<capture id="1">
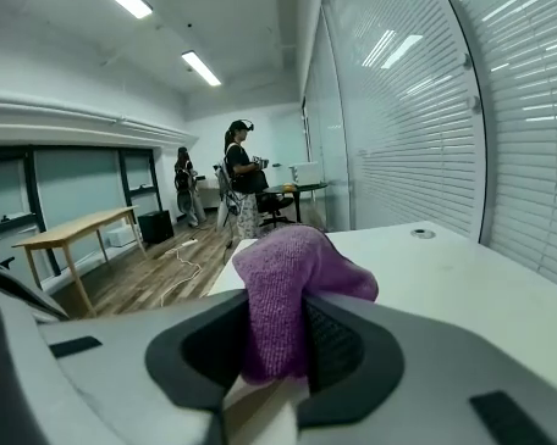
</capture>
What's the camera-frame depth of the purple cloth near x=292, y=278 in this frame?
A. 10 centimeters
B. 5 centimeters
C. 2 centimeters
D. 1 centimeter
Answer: A
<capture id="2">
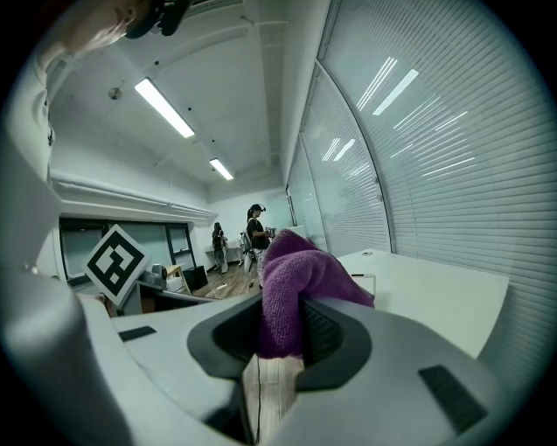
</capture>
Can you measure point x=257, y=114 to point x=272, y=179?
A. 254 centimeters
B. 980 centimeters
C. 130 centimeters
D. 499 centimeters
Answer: A
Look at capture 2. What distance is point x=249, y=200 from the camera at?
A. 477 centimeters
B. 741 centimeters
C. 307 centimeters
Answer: A
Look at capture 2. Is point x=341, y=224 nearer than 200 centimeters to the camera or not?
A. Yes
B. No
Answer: A
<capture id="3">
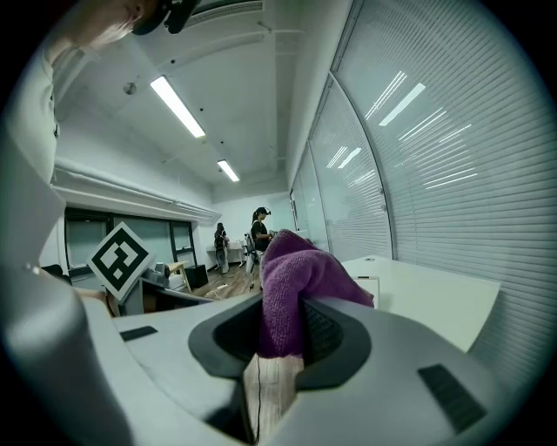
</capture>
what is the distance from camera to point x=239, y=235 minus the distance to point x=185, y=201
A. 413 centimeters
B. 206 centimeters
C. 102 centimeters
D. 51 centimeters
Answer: B
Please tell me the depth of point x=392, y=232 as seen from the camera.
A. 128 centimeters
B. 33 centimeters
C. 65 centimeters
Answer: C
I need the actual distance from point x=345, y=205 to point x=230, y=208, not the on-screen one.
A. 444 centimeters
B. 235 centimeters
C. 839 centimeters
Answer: A
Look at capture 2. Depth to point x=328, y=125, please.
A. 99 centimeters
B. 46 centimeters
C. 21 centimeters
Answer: A
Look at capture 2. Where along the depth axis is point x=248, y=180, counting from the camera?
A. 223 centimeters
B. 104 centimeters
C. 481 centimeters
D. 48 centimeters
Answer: C
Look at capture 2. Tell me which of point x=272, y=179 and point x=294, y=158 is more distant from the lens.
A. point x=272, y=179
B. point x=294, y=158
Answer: A
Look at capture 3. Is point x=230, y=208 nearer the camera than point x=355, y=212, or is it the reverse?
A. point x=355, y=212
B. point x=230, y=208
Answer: A
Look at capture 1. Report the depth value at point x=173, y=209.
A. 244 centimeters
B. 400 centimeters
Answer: B
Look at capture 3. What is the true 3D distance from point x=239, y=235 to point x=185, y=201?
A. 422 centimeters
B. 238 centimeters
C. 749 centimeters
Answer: B
